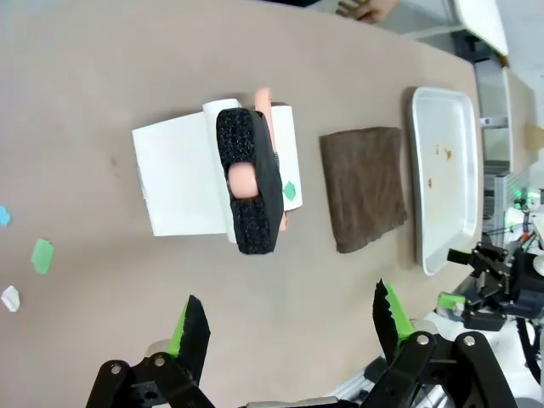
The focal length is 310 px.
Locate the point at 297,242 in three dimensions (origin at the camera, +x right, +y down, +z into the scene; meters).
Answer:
(0.024, 0.029, 0.384)

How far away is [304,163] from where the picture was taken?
374mm

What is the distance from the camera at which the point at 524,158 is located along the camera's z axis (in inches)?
66.02

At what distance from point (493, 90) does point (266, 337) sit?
385.6cm

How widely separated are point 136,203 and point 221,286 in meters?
0.130

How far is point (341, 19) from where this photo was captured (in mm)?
380

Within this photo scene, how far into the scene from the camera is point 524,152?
1653 millimetres

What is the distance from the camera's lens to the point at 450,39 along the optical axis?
252.7cm

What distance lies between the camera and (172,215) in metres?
0.265

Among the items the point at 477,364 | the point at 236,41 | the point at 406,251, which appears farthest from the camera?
the point at 406,251

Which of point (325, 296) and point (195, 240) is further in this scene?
point (325, 296)

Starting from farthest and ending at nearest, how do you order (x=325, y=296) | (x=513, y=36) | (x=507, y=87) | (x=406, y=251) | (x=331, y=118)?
(x=513, y=36), (x=507, y=87), (x=406, y=251), (x=325, y=296), (x=331, y=118)

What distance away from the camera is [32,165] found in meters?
0.205

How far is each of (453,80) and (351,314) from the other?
593 mm

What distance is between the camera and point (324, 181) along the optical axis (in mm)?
396

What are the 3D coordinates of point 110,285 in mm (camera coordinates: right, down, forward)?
(-161, 63, 260)

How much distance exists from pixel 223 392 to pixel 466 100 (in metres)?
0.784

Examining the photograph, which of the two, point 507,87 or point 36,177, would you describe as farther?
point 507,87

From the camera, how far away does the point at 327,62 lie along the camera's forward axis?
37.5cm

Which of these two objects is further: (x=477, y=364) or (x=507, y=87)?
(x=507, y=87)

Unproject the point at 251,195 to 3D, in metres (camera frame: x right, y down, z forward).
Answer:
(-0.014, -0.013, 0.163)

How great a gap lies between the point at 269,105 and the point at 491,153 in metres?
3.405

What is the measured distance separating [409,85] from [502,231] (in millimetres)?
1653
